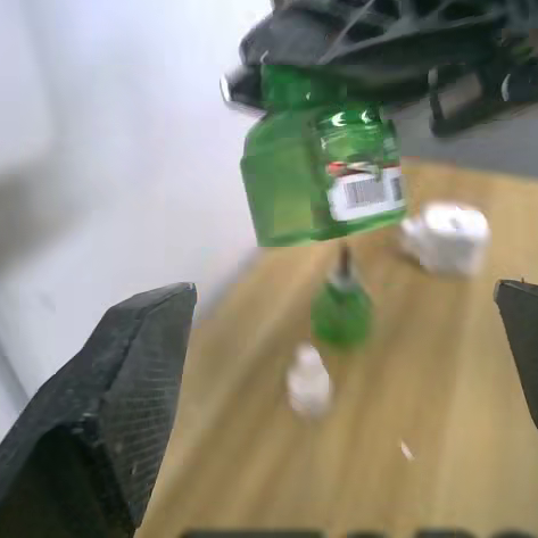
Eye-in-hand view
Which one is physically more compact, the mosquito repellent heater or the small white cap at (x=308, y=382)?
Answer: The small white cap.
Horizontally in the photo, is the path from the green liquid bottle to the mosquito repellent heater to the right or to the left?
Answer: Right.
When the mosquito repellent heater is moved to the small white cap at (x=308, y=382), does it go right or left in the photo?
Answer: Left.
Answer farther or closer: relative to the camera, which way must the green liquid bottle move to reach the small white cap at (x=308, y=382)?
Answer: Farther.
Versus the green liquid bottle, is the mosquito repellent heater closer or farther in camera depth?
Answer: Farther.
